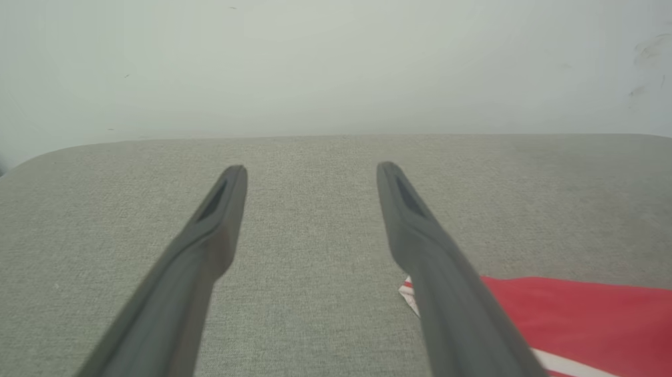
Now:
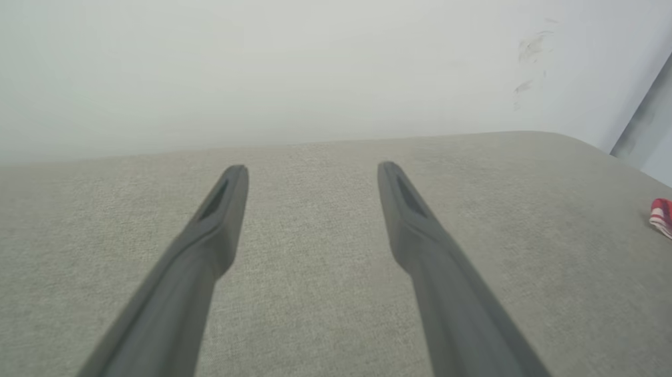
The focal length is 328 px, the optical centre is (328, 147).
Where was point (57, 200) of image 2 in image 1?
[256, 162]
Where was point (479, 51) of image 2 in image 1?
[589, 55]
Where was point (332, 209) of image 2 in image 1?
[450, 182]
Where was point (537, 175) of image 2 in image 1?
[641, 171]
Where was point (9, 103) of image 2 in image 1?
[199, 97]
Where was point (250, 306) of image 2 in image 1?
hidden
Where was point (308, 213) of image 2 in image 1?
[431, 183]
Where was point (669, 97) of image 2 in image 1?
out of view
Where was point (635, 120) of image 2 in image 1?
out of view
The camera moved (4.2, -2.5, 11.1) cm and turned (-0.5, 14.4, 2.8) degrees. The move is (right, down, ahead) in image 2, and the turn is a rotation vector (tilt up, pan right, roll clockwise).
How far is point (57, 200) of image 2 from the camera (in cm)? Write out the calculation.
In image 1: (256, 162)
Lens distortion: too large to triangulate
Depth by eye ≈ 28.3 cm
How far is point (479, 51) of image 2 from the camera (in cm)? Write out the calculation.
In image 1: (589, 55)
Lens distortion: small
Without the rotation = (589, 55) rotated by (0.5, -14.4, -2.8) degrees = (471, 56)
Disparity in x = 471 - 479 = -8 px, too small to triangulate
Depth by eye ≈ 65.0 cm
